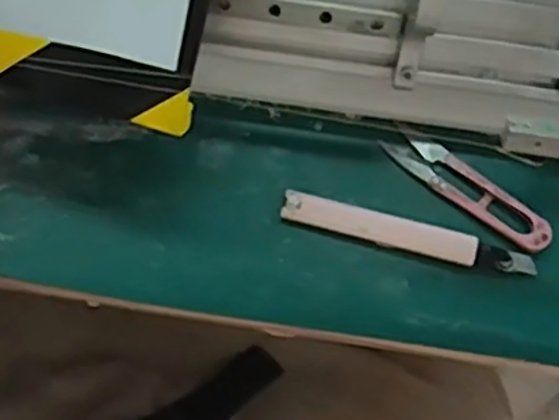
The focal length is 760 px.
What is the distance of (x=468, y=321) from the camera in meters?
0.40

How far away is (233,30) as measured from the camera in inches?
14.86

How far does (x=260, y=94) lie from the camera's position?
1.401 ft

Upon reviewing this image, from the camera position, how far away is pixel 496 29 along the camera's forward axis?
379 mm

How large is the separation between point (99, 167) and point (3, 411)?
0.20 m

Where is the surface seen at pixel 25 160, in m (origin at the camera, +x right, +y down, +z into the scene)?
(-0.141, -0.027, 0.417)

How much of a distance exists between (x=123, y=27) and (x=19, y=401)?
0.29 m

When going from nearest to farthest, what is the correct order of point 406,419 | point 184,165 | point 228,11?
point 228,11, point 184,165, point 406,419

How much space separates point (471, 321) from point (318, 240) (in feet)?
0.30

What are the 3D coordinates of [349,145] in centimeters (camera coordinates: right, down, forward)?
(3.9, -3.6, 42.8)

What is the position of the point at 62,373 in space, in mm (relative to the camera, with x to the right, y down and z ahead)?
(-152, 114, 530)

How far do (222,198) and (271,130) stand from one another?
0.05 meters

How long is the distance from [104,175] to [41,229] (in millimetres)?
45

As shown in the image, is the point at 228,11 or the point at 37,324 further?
the point at 37,324

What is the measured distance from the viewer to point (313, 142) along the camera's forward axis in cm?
42.5

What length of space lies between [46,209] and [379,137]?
187 mm

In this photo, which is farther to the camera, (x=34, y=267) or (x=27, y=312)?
(x=27, y=312)

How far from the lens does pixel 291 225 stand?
16.24 inches

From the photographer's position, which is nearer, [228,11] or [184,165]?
[228,11]

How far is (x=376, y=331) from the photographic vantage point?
0.41m

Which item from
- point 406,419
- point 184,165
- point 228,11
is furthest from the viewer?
point 406,419

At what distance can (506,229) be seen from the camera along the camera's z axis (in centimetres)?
41.1

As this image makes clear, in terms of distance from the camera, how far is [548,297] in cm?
40.5
